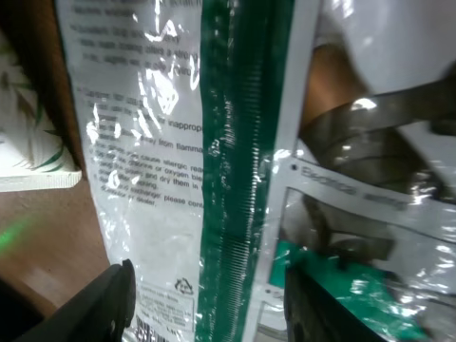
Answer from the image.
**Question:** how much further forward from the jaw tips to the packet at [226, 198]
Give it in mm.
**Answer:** Approximately 21 mm

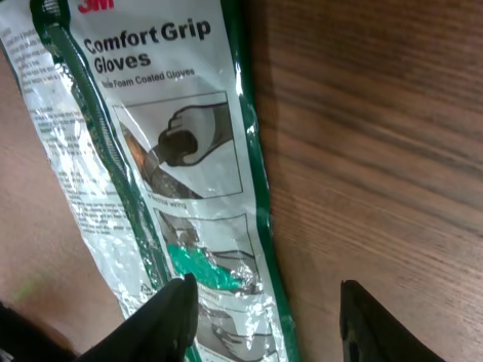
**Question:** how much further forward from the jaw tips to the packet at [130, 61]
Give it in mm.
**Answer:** Approximately 52 mm

